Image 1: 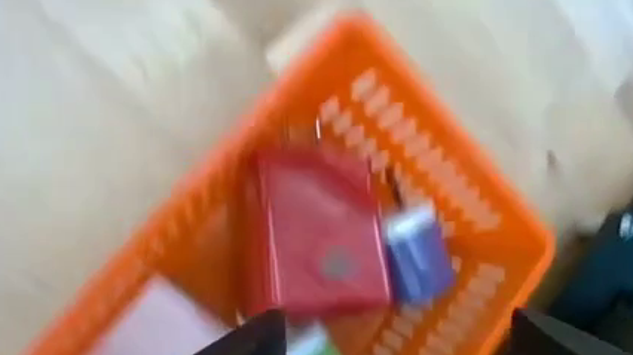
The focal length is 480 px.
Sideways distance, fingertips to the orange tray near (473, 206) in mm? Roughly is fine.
33 mm to the right
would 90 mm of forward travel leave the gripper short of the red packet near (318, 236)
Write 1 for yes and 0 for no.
0
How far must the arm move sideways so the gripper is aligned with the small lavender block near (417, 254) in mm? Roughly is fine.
11 mm to the right
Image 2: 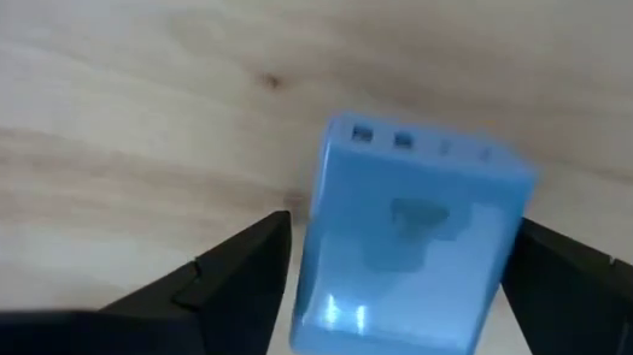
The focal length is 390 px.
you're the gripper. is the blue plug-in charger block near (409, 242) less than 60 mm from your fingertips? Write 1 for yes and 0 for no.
1
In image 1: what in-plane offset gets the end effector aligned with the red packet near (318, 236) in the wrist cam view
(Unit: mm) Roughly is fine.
23 mm to the left, 6 mm up
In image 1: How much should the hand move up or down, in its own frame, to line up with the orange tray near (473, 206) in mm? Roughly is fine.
6 mm up
